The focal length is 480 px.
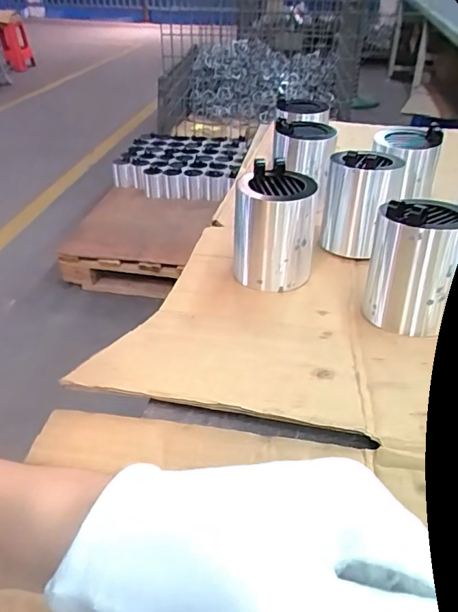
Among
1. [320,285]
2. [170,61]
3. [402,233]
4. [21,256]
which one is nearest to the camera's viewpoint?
[402,233]

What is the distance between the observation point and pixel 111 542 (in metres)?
0.130

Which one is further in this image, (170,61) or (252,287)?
(170,61)

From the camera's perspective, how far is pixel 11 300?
80.26 inches

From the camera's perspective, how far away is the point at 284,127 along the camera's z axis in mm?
667

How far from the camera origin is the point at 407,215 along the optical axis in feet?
1.406

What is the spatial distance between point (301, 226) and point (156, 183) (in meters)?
1.820

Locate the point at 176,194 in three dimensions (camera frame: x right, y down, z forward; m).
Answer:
(-0.241, -0.508, 2.204)

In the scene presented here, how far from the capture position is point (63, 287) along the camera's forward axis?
6.526ft

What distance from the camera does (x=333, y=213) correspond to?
608mm

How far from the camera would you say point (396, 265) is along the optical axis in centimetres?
45.3

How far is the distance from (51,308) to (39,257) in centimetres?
21.4

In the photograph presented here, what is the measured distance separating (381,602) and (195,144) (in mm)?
2583

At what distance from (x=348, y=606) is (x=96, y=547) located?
0.066 metres

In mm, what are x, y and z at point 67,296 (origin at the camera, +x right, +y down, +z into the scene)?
(-667, -41, 2000)

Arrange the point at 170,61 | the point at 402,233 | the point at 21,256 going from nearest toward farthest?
the point at 402,233 < the point at 21,256 < the point at 170,61

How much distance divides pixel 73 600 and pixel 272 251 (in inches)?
16.86

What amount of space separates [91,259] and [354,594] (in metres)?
1.812

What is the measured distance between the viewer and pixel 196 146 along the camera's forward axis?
8.210ft

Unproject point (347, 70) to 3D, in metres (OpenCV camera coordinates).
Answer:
(0.630, -1.251, 2.576)

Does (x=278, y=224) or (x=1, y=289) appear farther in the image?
(x=1, y=289)

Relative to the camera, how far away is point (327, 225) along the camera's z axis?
2.043 ft

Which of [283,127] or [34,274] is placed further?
[34,274]
